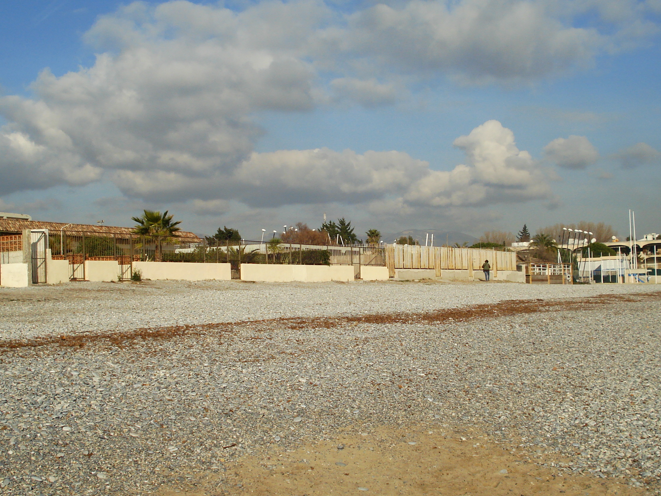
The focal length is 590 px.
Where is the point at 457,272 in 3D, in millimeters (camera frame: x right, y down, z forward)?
(10336, 2049, 47844)

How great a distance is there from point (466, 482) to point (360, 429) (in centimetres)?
157

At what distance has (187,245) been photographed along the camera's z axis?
32.8 metres

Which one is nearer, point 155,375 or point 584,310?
point 155,375

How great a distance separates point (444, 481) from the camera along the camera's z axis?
17.1 ft

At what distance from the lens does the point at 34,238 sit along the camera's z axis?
24.7 m

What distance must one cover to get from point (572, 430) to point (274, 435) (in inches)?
130

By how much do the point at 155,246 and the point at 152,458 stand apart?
25.6m

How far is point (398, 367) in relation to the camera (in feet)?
31.1

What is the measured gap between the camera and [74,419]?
636 cm

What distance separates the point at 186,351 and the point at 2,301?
35.1 ft

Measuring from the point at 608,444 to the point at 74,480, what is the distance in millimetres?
5146

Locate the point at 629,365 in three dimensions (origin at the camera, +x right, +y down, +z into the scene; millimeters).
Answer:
(5068, 2004, 9973)

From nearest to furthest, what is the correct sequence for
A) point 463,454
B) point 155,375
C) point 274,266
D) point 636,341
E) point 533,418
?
point 463,454
point 533,418
point 155,375
point 636,341
point 274,266

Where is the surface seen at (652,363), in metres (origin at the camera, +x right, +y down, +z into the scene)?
(5.59, 2.02, 10.21)

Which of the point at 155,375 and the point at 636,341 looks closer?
the point at 155,375

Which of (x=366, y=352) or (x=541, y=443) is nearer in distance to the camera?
(x=541, y=443)

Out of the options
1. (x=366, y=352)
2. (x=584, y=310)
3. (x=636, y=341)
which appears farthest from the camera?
(x=584, y=310)

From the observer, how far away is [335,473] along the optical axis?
5.31 metres

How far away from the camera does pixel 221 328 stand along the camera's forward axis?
1284 cm

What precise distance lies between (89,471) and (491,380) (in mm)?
5812

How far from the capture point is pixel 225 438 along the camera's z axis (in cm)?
604

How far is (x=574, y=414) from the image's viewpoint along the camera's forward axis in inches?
280
